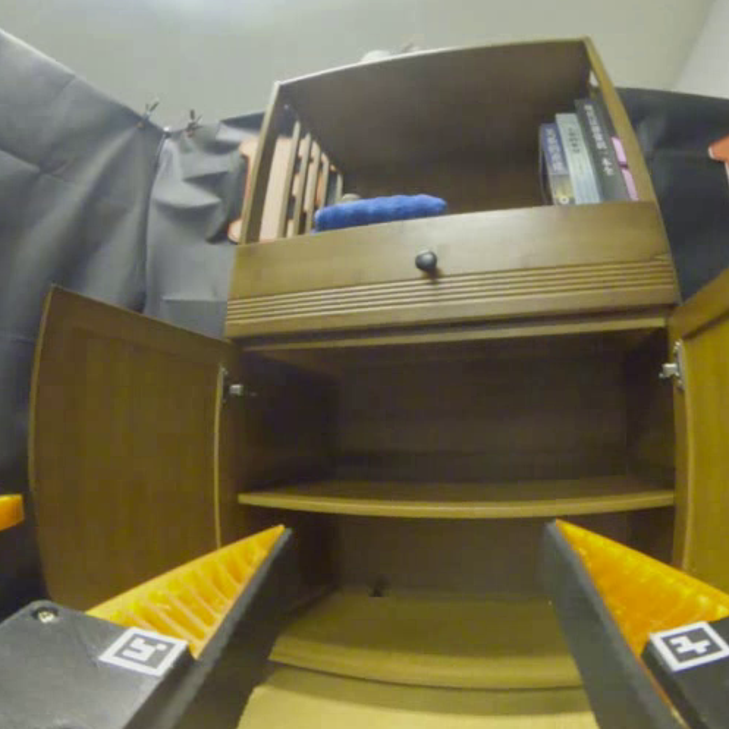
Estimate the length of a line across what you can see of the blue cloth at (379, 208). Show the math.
Real size ≈ 18.0 cm
Opposite edges: (314, 218), (443, 200)
Size in pixels = √((443 − 314)² + (218 − 200)²) = 130 px
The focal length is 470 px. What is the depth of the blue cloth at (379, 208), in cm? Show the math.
Distance = focal length × real size ÷ size in pixels = 470 × 18.0 ÷ 130 = 65.1 cm
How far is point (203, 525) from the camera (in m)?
0.491
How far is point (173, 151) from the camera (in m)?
1.112
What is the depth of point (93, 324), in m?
0.378
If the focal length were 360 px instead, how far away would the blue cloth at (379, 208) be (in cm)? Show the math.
Distance = focal length × real size ÷ size in pixels = 360 × 18.0 ÷ 130 = 49.8 cm
